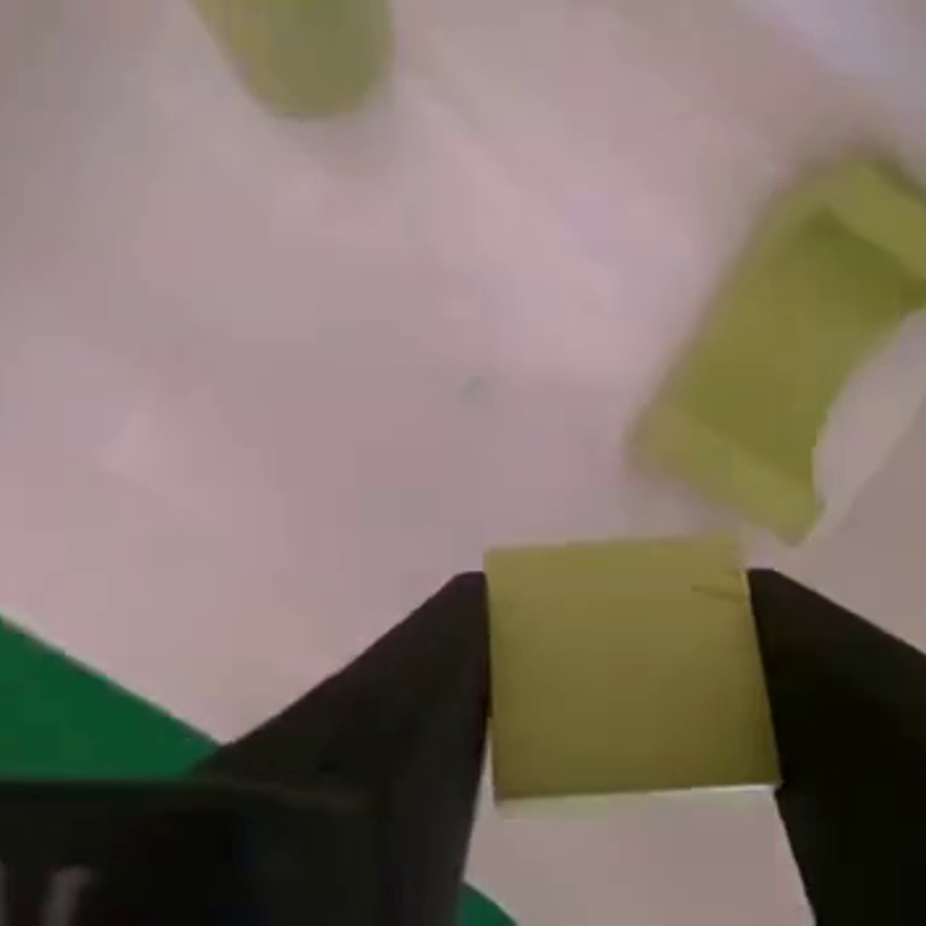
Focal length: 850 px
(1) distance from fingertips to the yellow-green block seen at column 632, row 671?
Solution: 0.016 m.
